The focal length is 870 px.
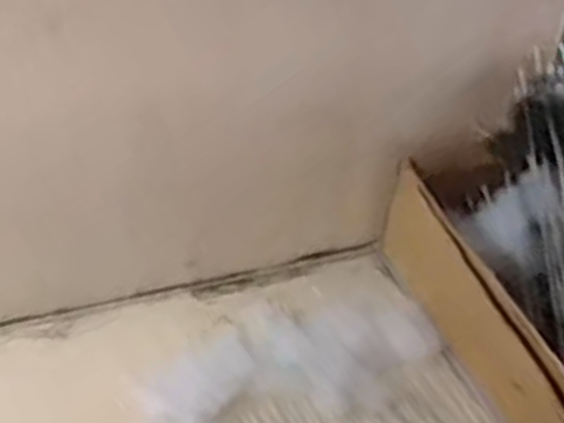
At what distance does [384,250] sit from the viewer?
700mm

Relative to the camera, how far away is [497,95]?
675mm

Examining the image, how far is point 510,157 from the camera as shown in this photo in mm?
668

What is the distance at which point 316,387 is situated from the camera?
0.61m

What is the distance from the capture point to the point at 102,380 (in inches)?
23.44

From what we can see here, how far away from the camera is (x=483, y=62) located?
0.66 metres

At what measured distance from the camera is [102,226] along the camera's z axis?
62.2 cm

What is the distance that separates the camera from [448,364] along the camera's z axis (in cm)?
64.9

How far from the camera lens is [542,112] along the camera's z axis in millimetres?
652
